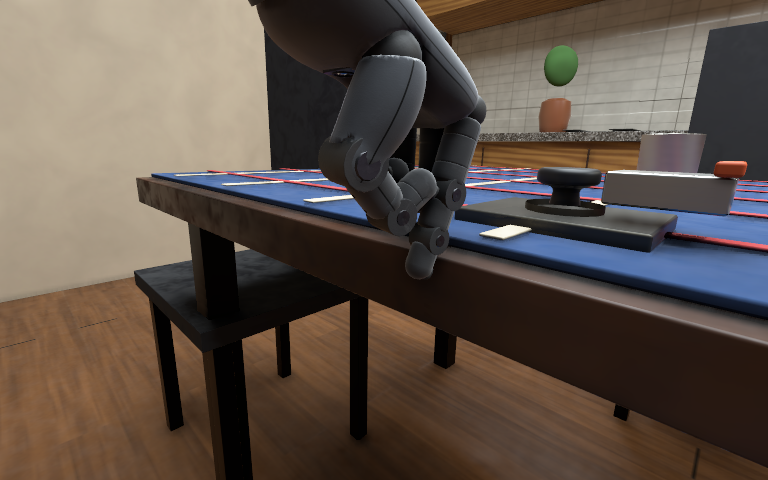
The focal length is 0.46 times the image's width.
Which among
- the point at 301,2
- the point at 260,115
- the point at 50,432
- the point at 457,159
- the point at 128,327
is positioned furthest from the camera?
the point at 260,115

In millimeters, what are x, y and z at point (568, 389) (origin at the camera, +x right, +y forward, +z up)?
(643, 1278, -521)

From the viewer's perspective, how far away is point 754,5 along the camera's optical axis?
2.30 meters

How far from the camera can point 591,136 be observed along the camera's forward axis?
2432 mm

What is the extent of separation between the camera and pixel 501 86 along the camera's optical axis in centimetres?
349.9

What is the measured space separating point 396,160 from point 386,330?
1541mm

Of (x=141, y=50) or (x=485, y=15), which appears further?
(x=485, y=15)

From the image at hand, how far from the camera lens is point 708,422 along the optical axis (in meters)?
0.14

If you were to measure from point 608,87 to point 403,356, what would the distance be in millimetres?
2786

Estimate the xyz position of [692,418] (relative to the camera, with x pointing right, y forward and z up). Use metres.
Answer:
(0.117, 0.139, -0.068)

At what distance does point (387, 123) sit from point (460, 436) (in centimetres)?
112.0

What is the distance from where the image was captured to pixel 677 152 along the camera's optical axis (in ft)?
1.78

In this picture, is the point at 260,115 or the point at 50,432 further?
the point at 260,115

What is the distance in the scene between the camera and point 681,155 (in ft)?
1.77

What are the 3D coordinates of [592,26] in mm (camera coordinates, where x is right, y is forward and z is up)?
(1656, 2912, 1696)

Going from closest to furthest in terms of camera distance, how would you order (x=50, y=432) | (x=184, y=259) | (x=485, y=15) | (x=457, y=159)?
(x=457, y=159) → (x=50, y=432) → (x=184, y=259) → (x=485, y=15)

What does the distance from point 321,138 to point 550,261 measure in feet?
2.81

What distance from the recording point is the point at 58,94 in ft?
6.15

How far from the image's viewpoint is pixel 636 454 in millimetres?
1007

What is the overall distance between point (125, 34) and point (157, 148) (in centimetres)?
61.6

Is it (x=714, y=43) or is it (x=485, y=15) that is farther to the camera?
(x=485, y=15)

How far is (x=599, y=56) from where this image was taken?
9.550 ft

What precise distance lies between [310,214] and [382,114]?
8.08 inches
